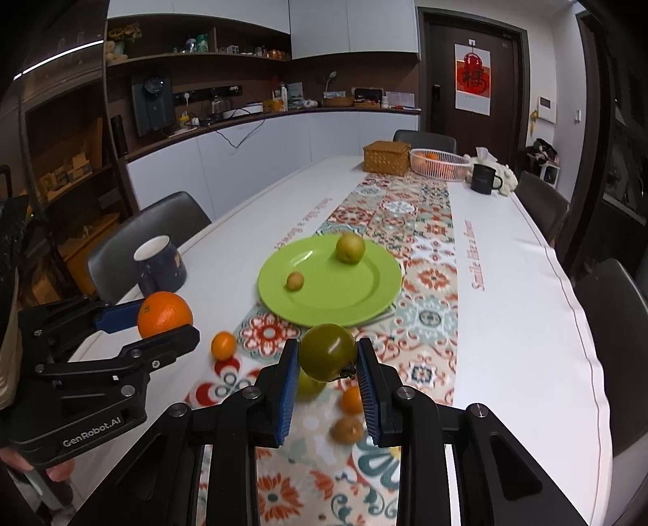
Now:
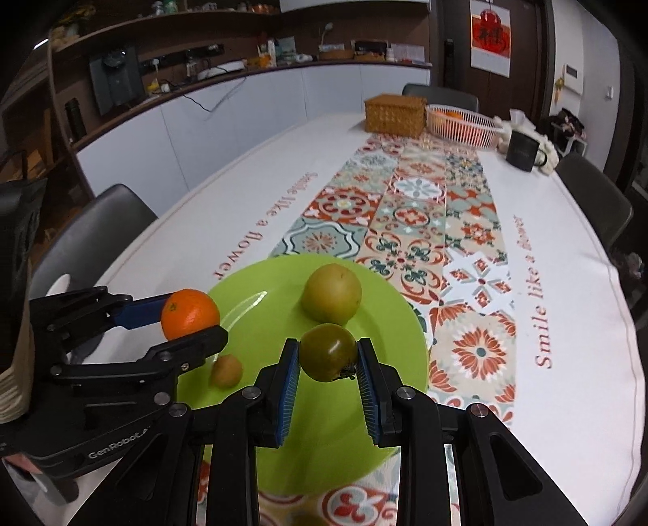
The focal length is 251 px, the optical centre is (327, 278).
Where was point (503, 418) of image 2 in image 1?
[451, 307]
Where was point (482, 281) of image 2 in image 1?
[435, 250]
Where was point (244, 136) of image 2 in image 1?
[261, 171]
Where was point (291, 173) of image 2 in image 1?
[314, 198]
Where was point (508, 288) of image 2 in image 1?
[453, 254]
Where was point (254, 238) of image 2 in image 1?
[297, 231]
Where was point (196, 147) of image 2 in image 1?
[223, 177]
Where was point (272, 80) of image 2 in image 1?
[285, 123]
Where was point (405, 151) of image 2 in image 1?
[392, 184]
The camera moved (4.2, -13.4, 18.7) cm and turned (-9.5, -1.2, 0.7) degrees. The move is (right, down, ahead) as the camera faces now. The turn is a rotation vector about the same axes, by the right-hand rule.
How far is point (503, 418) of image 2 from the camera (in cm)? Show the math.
Match in image 1: (451, 307)
Lens distortion: too large to triangulate
Estimated depth ≈ 14.8 cm
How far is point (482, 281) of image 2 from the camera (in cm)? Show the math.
Match in image 1: (435, 250)
Lens distortion: too large to triangulate
Estimated depth ≈ 24.5 cm
